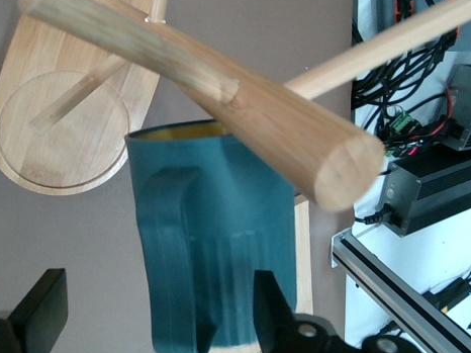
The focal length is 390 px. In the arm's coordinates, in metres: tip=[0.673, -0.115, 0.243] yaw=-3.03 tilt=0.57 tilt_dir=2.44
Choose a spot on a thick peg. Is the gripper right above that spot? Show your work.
Thick peg: pixel (191, 81)
Going straight down, the gripper lands at: (159, 299)
Gap right in the picture ≈ 0.013 m
Gap up in the picture ≈ 0.093 m
Picture right, in the arm's axes = (cos(yaw), sin(yaw)) = (cos(-3.03), sin(-3.03)) = (-0.994, -0.111)
Picture up, in the arm's axes = (-sin(yaw), cos(yaw)) = (0.111, -0.994)
Move = gap right × picture right + gap up × picture up = 0.013 × (-0.994, -0.111) + 0.093 × (0.111, -0.994) = (-0.003, -0.094) m
Goal = tip + move = (0.673, -0.115) + (-0.003, -0.094) = (0.670, -0.209) m
Length of the move = √((-0.003)² + (-0.094)²) = 0.094 m
Lined up (within 0.02 m)? 0.094 ≥ 0.02, so no
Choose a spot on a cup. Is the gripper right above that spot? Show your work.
Cup: pixel (237, 228)
Going straight down, the gripper lands at: (159, 299)
Gap right in the picture ≈ 0.035 m
Gap up in the picture ≈ 0.027 m
Picture right, in the arm's axes = (cos(yaw), sin(yaw)) = (cos(-3.03), sin(-3.03)) = (-0.994, -0.111)
Picture up, in the arm's axes = (-sin(yaw), cos(yaw)) = (0.111, -0.994)
Move = gap right × picture right + gap up × picture up = 0.035 × (-0.994, -0.111) + 0.027 × (0.111, -0.994) = (-0.032, -0.031) m
Goal = tip + move = (0.673, -0.115) + (-0.032, -0.031) = (0.641, -0.146) m
Length of the move = √((-0.032)² + (-0.031)²) = 0.045 m
Lined up (within 0.02 m)? 0.045 ≥ 0.02, so no
